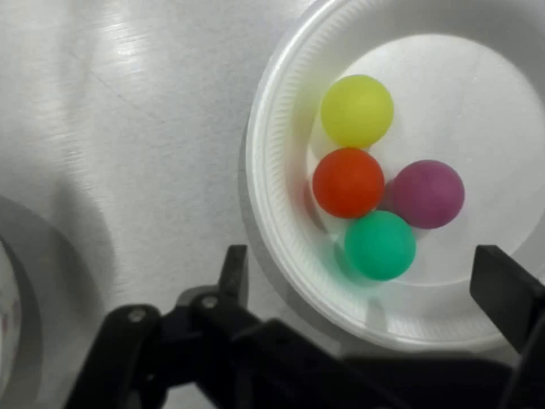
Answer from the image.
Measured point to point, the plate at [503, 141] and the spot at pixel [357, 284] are 12.4 cm apart.
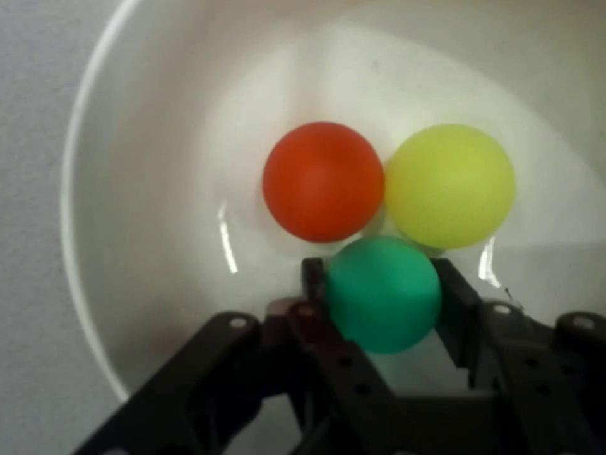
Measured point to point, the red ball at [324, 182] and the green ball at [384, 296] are 3.9 cm apart.
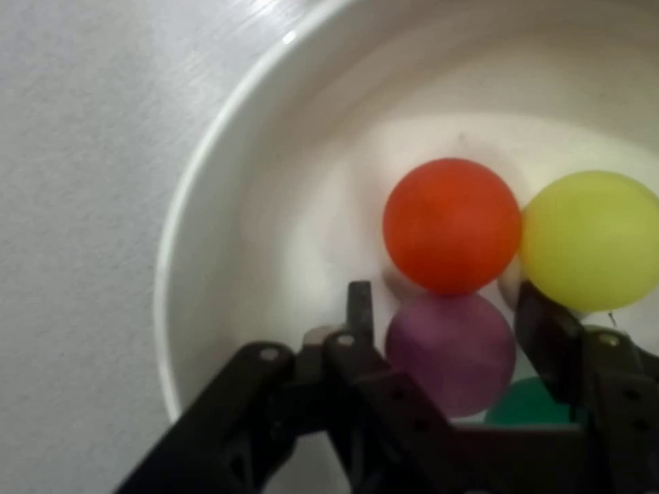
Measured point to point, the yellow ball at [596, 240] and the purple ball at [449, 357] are 5.3 cm apart.
